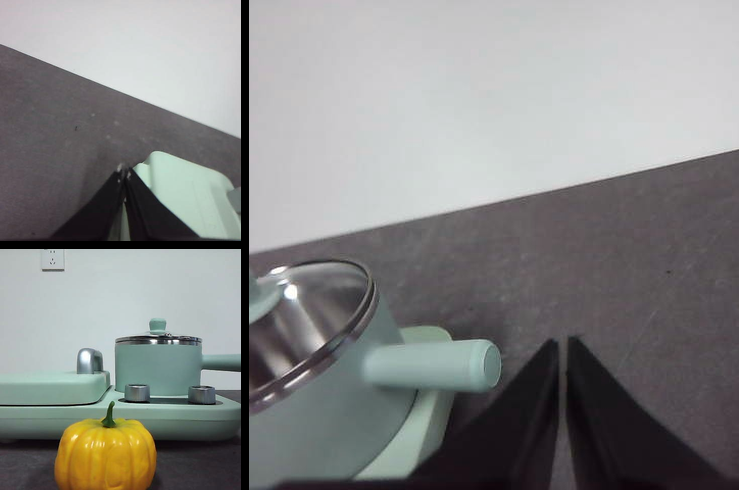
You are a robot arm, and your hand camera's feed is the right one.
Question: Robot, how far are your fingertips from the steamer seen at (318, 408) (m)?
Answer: Around 0.214 m to the steamer seen at (318, 408).

